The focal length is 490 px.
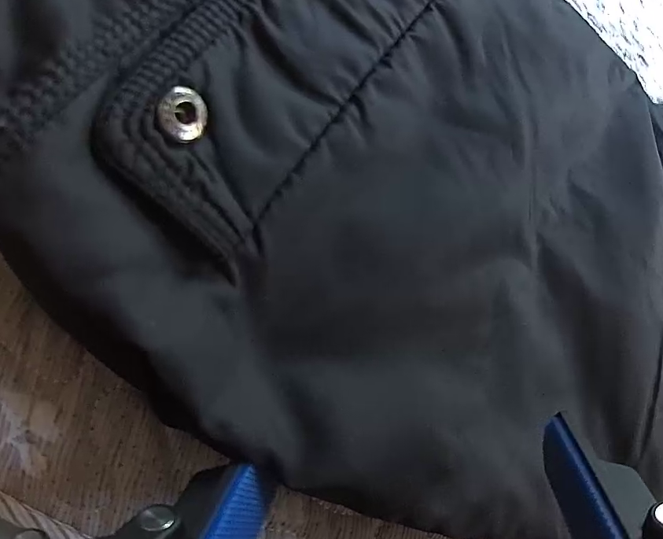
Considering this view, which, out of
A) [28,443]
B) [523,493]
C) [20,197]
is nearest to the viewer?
[20,197]

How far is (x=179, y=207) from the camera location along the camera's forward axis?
0.09 m

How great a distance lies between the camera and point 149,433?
123mm

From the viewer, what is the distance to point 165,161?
0.09 metres

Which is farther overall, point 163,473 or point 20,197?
point 163,473

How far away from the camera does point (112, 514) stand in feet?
0.38

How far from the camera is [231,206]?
0.329 feet

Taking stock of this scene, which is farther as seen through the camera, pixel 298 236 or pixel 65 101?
pixel 298 236

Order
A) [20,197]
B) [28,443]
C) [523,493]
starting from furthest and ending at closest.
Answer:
[523,493], [28,443], [20,197]

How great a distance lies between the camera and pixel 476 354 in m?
0.14

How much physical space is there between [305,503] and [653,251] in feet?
0.57

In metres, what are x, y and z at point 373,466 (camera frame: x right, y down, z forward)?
(0.010, 0.050, 0.116)

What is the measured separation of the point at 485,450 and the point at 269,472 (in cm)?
6.8

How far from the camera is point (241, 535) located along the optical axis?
0.286ft

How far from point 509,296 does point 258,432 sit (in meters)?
0.09

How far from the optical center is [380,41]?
0.405 ft

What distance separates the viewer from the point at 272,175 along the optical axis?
107mm

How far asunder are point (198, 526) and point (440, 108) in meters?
0.12

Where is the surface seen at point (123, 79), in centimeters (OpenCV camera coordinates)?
(-4.4, -3.9, 8.9)

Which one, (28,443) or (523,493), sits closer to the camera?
(28,443)

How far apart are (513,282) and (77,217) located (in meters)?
0.12

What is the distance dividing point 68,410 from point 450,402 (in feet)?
0.35

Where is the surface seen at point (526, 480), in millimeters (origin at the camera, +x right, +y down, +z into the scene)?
(62, 70, 139)
